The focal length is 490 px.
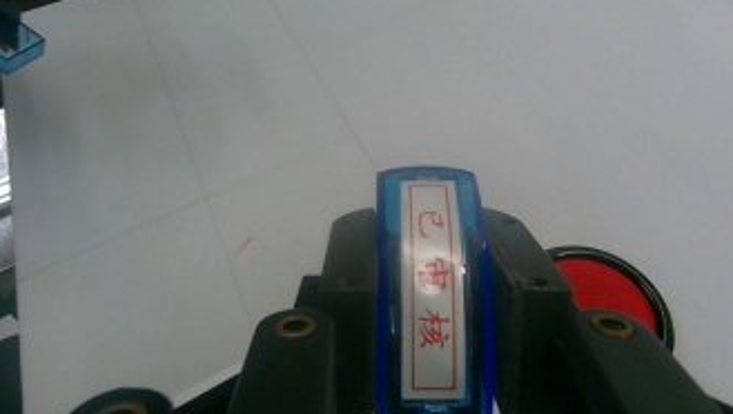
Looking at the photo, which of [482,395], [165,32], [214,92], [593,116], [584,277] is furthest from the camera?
[165,32]

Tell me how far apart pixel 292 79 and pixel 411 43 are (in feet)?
0.268

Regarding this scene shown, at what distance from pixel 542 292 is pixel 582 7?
1.028 feet

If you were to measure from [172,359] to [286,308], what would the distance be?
57 millimetres

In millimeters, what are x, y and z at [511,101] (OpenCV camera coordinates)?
(86, -63, 286)

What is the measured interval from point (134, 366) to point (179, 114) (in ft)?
0.525

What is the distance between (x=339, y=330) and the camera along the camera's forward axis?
78 mm

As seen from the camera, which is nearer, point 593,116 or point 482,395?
point 482,395

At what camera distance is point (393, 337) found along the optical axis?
8.5 centimetres

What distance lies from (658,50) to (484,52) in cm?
10.6

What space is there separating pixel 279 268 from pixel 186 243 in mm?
56

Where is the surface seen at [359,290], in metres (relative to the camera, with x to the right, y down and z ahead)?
(-0.001, 0.013, 0.077)

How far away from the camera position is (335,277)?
3.18 inches

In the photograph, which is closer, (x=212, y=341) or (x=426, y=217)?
(x=426, y=217)

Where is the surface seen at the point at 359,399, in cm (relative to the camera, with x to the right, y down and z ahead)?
(-0.1, 3.2, 8.0)

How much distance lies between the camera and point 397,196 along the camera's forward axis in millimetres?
96

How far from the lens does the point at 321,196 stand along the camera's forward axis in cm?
26.4

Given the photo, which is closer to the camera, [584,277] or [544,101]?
[584,277]

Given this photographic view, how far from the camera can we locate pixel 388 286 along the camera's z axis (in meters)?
0.088

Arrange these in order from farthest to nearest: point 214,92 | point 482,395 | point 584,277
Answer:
1. point 214,92
2. point 584,277
3. point 482,395

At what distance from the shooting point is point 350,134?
286 mm

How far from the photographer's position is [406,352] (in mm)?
85

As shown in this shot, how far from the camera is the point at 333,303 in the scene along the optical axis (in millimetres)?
77
